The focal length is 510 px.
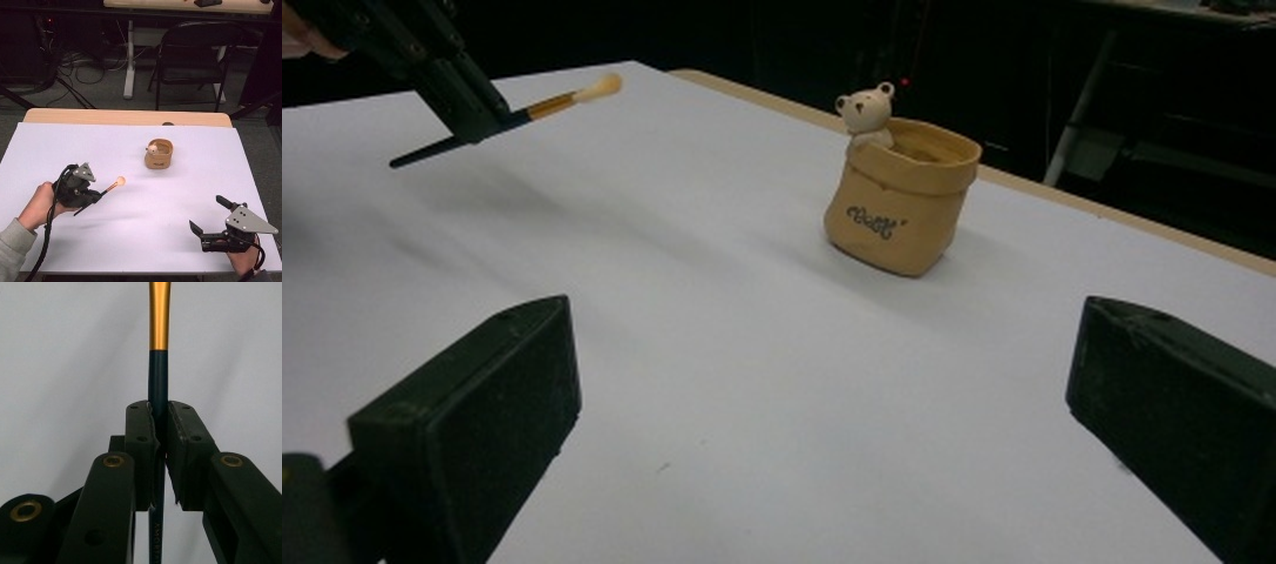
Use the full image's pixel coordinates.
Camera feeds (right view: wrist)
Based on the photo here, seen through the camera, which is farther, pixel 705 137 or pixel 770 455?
pixel 705 137

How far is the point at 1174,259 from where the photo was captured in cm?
36.5

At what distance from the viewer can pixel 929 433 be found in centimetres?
22.4

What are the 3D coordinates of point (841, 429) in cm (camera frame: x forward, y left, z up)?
(22.3, -2.8, -6.5)

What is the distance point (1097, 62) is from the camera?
1364 millimetres

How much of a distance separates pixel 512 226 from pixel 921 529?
0.980 ft

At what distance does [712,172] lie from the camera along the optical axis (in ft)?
1.398

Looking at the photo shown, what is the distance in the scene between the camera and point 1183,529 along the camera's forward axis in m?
0.195

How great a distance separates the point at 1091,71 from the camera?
138.0 centimetres

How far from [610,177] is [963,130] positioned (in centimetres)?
191.6

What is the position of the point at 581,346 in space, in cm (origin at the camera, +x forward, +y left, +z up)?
(25.1, 9.7, -3.2)

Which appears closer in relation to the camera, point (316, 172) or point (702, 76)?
point (316, 172)

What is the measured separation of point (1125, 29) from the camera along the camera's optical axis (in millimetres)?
895

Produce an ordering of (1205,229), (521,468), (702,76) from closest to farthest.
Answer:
(521,468) → (702,76) → (1205,229)

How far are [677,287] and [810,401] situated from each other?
10.8cm

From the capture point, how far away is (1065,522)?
194 millimetres

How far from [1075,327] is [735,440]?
209mm
